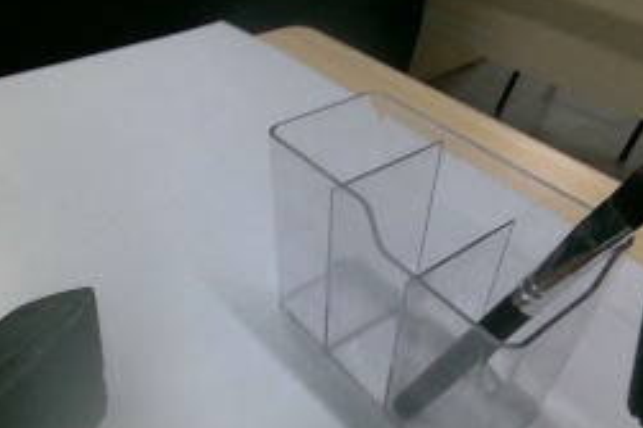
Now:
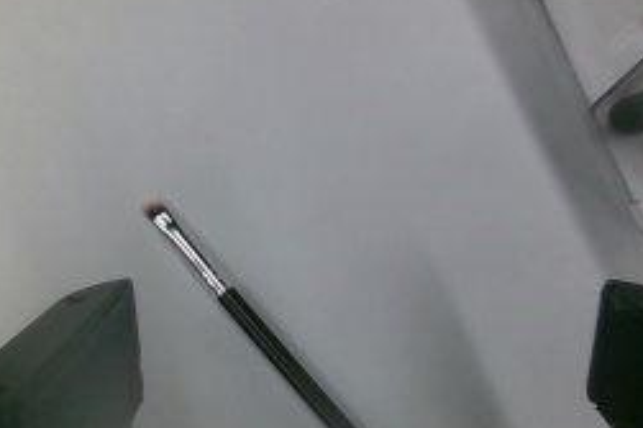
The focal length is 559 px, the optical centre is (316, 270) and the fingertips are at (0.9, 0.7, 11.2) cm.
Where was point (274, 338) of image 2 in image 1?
out of view
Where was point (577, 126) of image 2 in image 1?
[381, 423]
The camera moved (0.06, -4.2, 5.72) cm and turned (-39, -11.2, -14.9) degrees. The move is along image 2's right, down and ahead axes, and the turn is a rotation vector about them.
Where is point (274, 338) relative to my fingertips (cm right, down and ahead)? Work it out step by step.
In image 1: out of view, so can't triangulate
Depth by eye ≈ 15.8 cm
Right of the camera = (x − centre x) × depth / focal length = (274 − 316) × 15.8 / 559 = -1.2 cm
Down from the camera = (y − centre y) × depth / focal length = (338 − 270) × 15.8 / 559 = 1.9 cm
From the fingertips = (right, down, depth) − fingertips = (-1.2, 1.9, 15.8) − (0.9, 0.7, 11.2) = (-2.1, 1.2, 4.6) cm
Between the fingers? no
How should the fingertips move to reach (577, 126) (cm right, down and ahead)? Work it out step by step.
In image 1: (381, 423)
Lens distortion: small
With the camera's turn undone = (381, 423) rotated by (39, 11.2, 14.9) degrees = (512, 56)
Parallax in y = 56 − 126 = -70 px
Pixels from centre = 56 − 270 = -214 px
Depth = (focal length × move down − pixels from centre × move ahead) / parallax = (559 × (-4.2) − (-214) × 5.72) / (-70) = (-2347.8 − (-1224.08)) / (-70) = -1123.72 / (-70) = 16.1 cm
Right of the camera = (x − centre x) × depth / focal length = (577 − 316) × 16.1 / 559 = 7.5 cm
Down from the camera = (y − centre y) × depth / focal length = (126 − 270) × 16.1 / 559 = -4.1 cm
From the fingertips = (right, down, depth) − fingertips = (7.5, -4.1, 16.1) − (0.9, 0.7, 11.2) = (6.6, -4.8, 4.9) cm
Between the fingers? no
